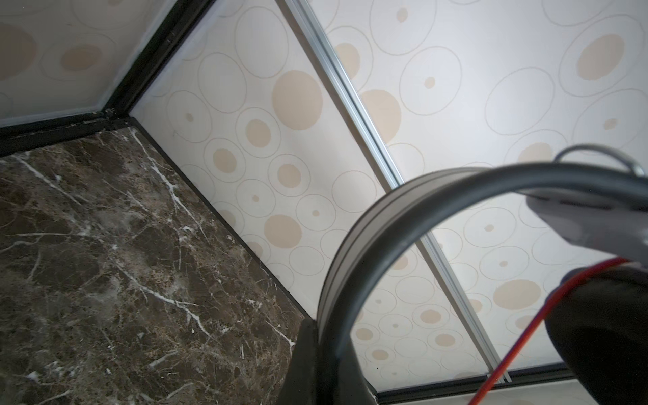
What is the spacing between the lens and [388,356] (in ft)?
2.601

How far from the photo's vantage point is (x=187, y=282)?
445mm

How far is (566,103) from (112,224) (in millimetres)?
802

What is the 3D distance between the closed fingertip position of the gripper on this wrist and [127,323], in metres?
0.406

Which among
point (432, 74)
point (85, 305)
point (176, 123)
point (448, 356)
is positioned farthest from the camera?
point (448, 356)

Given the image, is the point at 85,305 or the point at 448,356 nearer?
the point at 85,305

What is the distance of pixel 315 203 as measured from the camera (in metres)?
0.566

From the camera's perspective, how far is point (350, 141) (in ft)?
1.582

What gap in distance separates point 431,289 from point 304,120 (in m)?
0.541

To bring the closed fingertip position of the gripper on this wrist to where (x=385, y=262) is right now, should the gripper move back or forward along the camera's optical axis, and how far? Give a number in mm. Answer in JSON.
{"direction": "back", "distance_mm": 32}

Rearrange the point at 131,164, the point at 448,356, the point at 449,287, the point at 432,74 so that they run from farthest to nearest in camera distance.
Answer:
the point at 448,356 > the point at 449,287 > the point at 131,164 > the point at 432,74

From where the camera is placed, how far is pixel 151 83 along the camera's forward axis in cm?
47.3

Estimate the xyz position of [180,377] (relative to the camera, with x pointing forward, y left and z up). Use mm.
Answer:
(372, 231, -269)

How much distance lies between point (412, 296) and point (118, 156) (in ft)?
2.521

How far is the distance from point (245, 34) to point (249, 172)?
0.853 feet

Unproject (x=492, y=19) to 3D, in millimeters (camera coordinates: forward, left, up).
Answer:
(358, -272, 272)

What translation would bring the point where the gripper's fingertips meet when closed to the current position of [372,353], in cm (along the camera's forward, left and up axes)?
(70.6, -18.1, -44.6)

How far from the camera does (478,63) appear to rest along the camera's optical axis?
0.386 metres

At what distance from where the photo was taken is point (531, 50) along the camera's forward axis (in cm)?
36.9

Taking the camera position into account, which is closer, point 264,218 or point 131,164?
point 131,164

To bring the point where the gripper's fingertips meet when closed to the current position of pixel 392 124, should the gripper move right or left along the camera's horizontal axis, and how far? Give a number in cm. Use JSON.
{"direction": "right", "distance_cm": 14.3}

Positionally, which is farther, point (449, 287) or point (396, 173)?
point (449, 287)

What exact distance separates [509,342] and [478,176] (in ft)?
2.909

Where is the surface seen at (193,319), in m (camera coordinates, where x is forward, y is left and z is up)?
(0.426, 0.239, -0.204)

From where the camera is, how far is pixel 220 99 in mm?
481

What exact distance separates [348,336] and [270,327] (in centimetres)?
57.8

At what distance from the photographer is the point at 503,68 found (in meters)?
0.384
